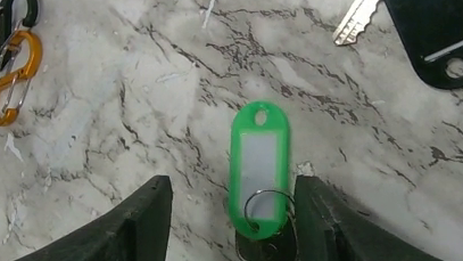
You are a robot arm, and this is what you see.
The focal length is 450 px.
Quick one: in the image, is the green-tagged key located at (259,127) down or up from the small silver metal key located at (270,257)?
Up.
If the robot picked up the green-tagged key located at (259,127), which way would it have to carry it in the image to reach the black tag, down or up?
Up.
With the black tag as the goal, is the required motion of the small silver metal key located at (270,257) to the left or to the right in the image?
Right.
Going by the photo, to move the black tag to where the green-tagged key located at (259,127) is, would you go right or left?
Left.
